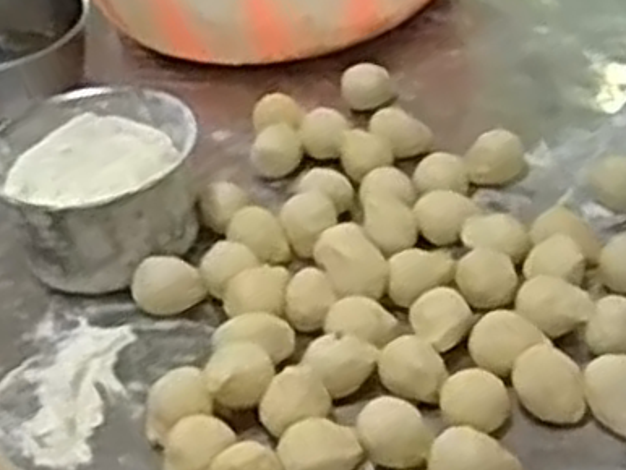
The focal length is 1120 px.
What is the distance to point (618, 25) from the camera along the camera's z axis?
1.084 m

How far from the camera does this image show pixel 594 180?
0.845 meters

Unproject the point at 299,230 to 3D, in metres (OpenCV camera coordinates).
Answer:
(-0.010, -0.003, 0.842)

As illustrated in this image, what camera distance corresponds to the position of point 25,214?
0.803 metres

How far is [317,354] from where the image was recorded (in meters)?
0.723

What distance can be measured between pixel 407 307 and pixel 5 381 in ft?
0.899

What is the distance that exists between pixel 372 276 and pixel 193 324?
133mm

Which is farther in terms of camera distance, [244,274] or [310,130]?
[310,130]

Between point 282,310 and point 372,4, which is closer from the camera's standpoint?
point 282,310

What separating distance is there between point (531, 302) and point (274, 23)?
0.393 m

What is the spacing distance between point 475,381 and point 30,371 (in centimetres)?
30.7

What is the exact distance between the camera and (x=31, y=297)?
0.848 meters

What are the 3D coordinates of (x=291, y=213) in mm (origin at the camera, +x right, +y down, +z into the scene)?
(-16, -17, 844)

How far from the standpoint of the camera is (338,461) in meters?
0.674

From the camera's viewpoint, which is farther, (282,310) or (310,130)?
(310,130)

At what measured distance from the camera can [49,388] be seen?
0.768 metres

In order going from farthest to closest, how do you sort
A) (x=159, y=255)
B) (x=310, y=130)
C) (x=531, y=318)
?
(x=310, y=130) > (x=159, y=255) > (x=531, y=318)

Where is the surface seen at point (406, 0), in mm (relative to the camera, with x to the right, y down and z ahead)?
(87, -219, 1033)

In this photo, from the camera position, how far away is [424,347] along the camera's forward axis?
0.730 metres

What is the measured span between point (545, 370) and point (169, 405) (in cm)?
23.4

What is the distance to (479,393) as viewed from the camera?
0.693m

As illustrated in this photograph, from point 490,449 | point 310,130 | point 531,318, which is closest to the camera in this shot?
point 490,449

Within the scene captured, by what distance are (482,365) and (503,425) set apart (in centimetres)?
4.6
